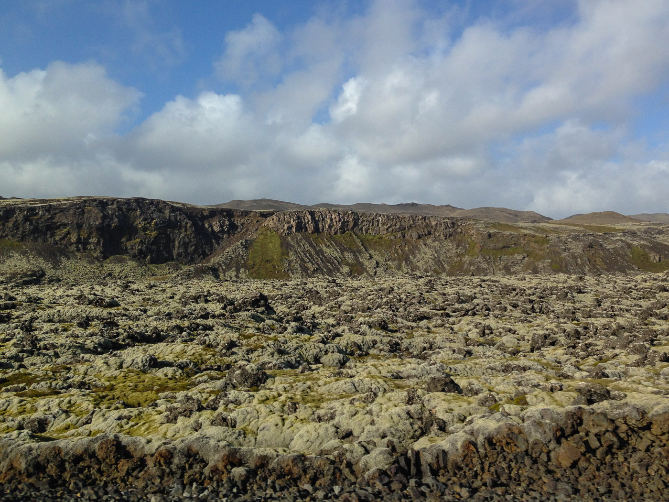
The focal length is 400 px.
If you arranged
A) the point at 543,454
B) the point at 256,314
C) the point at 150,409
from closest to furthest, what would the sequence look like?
the point at 543,454, the point at 150,409, the point at 256,314

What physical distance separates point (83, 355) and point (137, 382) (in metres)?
9.02

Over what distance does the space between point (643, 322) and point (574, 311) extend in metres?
10.4

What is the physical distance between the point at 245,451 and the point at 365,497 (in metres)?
6.76

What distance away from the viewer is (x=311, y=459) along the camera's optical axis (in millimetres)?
20625

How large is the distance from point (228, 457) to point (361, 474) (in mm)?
6897

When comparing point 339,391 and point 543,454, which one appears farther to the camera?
point 339,391

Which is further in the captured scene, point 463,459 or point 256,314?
point 256,314

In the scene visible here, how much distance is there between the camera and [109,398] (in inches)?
1148

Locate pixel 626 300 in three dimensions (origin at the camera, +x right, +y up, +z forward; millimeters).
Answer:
(53970, -9238, 73625)

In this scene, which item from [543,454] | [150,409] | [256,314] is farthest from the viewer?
[256,314]

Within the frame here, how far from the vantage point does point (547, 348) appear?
4372 cm

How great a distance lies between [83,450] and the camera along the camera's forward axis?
2062 centimetres

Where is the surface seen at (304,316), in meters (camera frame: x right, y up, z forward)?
(-4.77, -10.41, 63.53)

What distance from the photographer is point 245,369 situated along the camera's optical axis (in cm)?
3231

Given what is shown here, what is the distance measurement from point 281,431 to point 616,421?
18.3 meters

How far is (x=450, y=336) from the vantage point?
50.5 m

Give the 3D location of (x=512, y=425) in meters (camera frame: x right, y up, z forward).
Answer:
(9.70, -9.54, 21.73)

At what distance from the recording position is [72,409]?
1048 inches

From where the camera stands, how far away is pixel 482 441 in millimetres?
21156

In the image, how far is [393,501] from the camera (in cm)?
1811

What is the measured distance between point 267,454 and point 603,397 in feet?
67.6
